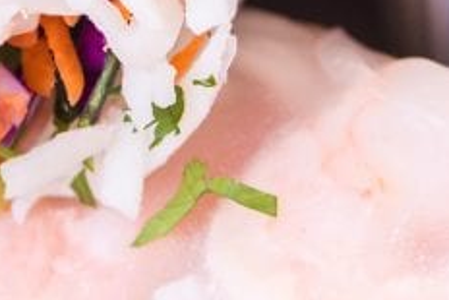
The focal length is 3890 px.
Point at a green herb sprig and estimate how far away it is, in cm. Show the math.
Location: (194, 192)
Edges: (132, 239), (266, 188)
Apparent size = sqrt((266 - 132)^2 + (239 - 188)^2) = 143 px
Actual size ≈ 1.2 cm
Distance from the camera = focal length * actual size / apparent size = 3890 * 1.2 / 143 = 32.6 cm
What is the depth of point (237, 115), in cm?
32.6
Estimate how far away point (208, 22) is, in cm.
30.9
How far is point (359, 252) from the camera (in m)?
0.314
